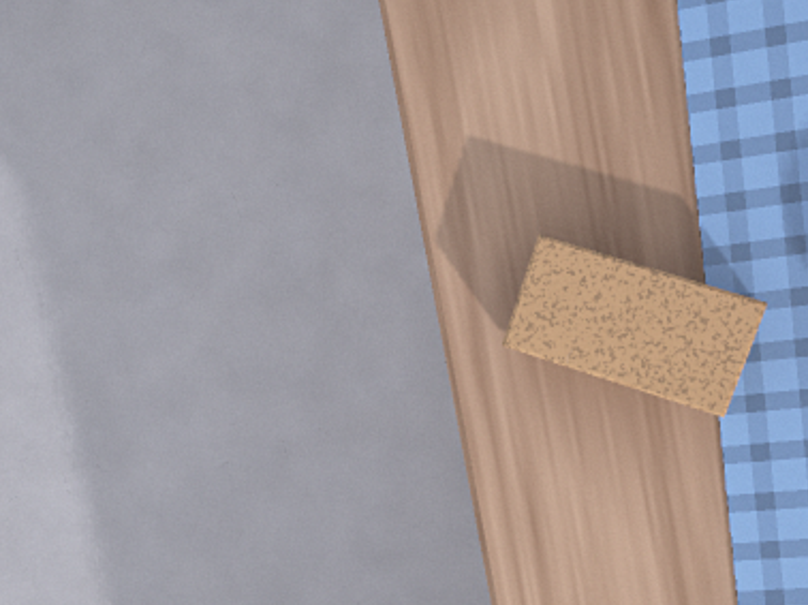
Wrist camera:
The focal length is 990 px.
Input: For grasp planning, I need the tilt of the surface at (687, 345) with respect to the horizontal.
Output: 0°
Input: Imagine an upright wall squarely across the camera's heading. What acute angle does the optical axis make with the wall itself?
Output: 10°
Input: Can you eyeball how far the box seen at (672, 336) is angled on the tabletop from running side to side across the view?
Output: 17°
